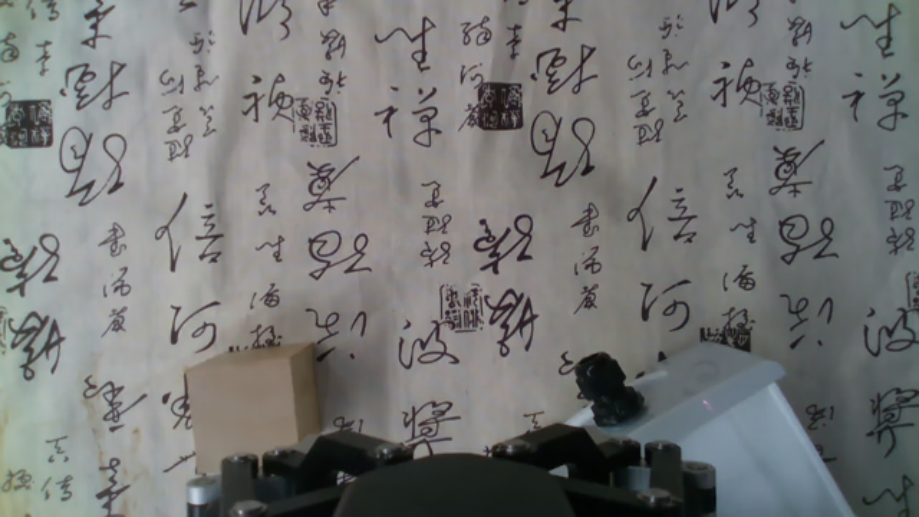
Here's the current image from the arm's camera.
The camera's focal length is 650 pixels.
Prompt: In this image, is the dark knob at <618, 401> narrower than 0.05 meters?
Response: yep

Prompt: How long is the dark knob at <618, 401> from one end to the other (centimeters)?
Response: 3.8 centimeters

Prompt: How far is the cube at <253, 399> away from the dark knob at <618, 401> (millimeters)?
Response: 199 millimeters

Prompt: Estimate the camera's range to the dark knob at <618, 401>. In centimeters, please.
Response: 34.3 centimeters

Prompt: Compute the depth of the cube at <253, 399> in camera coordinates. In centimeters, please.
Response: 36.0 centimeters

